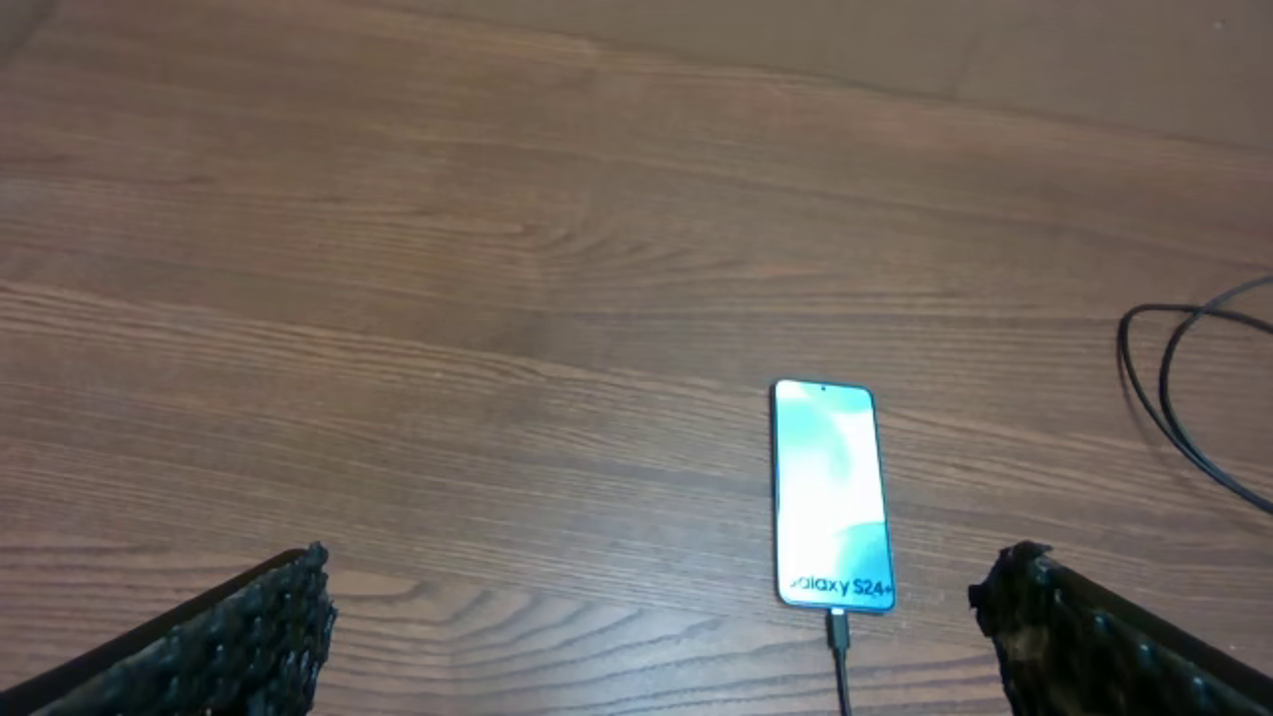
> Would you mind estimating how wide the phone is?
0.075 m
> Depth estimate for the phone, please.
0.439 m
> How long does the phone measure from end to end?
0.154 m
